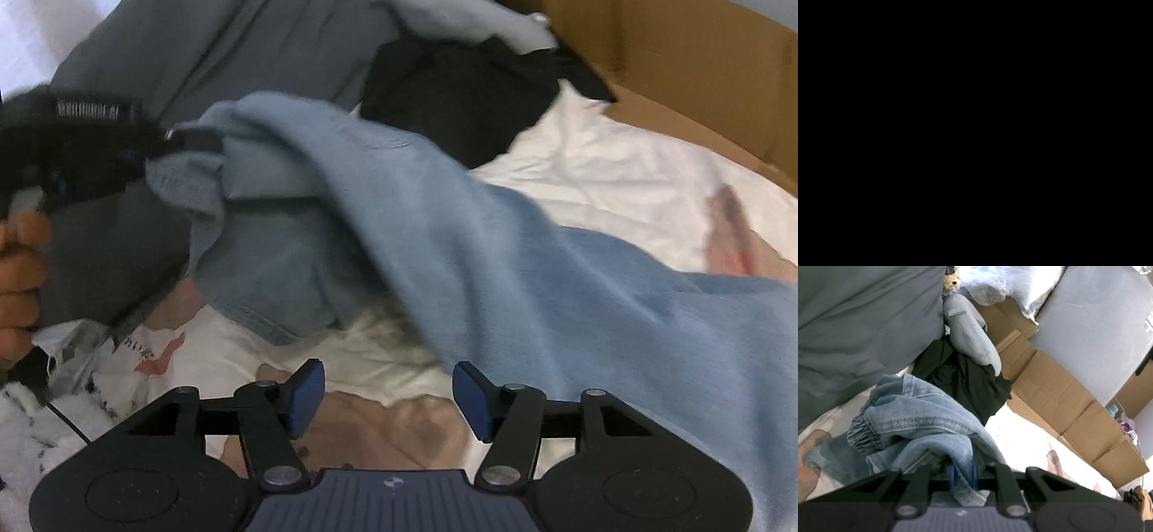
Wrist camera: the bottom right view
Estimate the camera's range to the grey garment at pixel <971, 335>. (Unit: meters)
0.475 meters
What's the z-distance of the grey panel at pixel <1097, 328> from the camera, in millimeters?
501 millimeters
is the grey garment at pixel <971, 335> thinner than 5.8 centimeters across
no
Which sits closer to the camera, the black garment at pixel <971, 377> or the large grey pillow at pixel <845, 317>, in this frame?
the large grey pillow
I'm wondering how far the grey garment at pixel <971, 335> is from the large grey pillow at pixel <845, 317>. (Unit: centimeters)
32.0 centimeters
